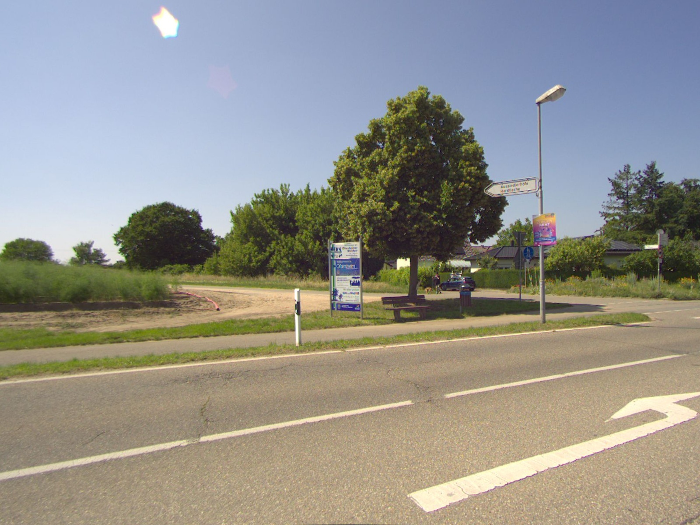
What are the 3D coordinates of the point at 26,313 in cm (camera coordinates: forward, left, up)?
(1413, 1055, -161)

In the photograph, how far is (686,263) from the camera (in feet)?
127

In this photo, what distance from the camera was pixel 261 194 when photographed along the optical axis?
59.2m

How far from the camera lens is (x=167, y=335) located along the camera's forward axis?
1126 centimetres

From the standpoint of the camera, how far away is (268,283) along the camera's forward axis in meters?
32.5

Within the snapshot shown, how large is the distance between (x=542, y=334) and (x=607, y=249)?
45195 mm

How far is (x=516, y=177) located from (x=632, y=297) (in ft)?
44.3

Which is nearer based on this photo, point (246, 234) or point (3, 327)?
point (3, 327)

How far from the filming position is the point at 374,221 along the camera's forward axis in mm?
16769

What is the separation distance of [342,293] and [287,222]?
140 feet

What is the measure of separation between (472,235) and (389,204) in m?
6.26

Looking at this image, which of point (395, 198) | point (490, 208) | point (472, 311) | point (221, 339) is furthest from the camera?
point (490, 208)

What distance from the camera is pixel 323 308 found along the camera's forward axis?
55.5 ft

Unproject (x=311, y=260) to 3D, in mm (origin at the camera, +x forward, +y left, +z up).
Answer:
(50655, 4546, 180)

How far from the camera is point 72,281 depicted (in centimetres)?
1688

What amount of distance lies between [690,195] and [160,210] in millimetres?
93681

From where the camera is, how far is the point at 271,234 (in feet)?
189

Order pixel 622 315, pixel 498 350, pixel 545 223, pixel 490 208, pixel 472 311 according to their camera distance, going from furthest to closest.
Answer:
pixel 490 208 → pixel 472 311 → pixel 622 315 → pixel 545 223 → pixel 498 350

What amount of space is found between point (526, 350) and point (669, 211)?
78.9 m

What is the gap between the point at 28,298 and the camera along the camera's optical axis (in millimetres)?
17576

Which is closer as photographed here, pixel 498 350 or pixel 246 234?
pixel 498 350

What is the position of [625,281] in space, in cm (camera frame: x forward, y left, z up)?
(2772, -1781, -121)
